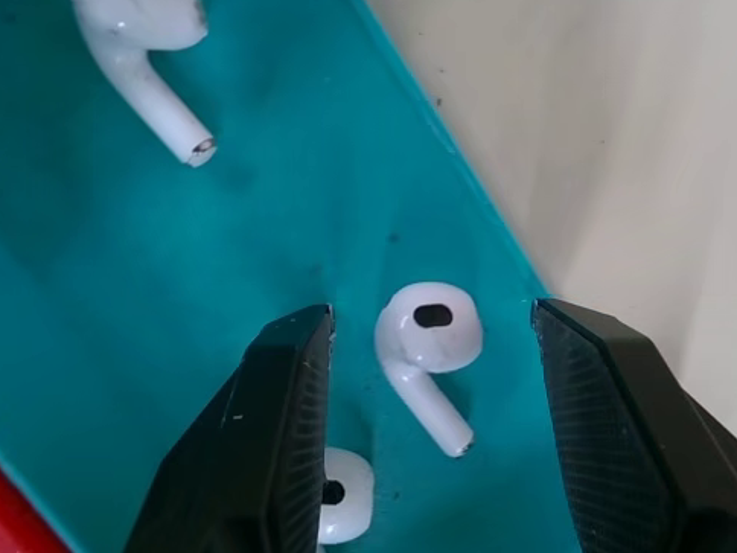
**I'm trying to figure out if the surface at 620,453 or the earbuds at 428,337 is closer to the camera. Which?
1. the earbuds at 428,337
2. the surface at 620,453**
2. the surface at 620,453

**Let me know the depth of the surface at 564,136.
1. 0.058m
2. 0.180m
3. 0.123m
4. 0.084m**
3. 0.123m

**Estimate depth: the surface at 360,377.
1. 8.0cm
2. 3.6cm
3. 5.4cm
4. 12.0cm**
4. 12.0cm

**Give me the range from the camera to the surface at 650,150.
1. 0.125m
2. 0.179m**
1. 0.125m

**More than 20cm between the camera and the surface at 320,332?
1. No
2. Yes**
1. No

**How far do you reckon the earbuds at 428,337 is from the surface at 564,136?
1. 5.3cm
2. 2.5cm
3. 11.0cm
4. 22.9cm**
1. 5.3cm

